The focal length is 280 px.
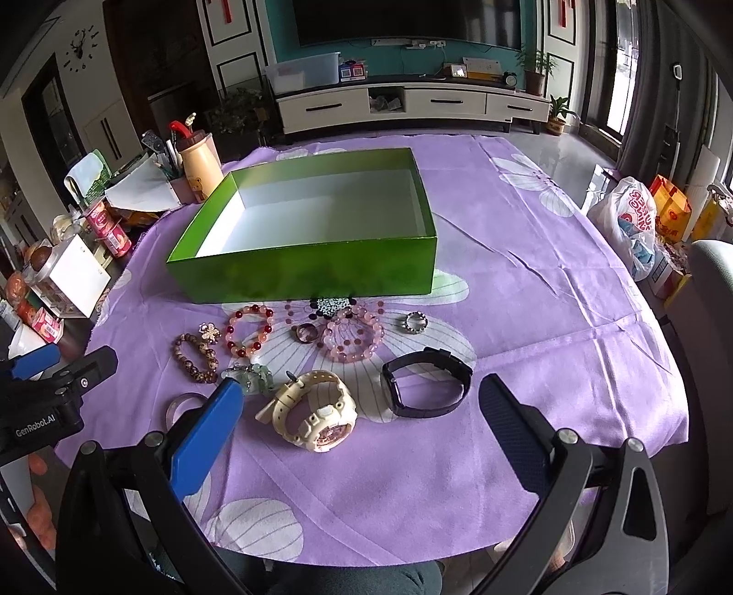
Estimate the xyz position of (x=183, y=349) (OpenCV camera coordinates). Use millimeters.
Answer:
(-199, 58, 265)

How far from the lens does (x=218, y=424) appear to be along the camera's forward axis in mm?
83

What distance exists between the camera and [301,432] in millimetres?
172

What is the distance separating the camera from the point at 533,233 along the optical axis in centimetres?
32.3

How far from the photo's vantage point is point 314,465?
0.186m

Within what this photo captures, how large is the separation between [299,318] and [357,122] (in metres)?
1.825

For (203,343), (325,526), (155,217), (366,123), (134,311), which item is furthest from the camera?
(366,123)

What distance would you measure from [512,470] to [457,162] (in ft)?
1.603

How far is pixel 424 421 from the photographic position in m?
0.201

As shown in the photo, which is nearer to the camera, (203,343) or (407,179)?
(203,343)

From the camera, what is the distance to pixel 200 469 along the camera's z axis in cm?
6.6

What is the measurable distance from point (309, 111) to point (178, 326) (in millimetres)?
1797

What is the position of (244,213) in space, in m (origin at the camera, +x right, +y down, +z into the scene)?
(-0.191, -0.136, 0.414)

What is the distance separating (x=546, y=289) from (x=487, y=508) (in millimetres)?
229

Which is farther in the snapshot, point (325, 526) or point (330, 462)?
point (330, 462)

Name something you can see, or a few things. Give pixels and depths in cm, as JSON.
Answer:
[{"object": "chunky cream plastic watch", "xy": [316, 412], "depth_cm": 17.6}]

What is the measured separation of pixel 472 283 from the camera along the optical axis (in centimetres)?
28.0

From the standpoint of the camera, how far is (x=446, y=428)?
0.640 feet
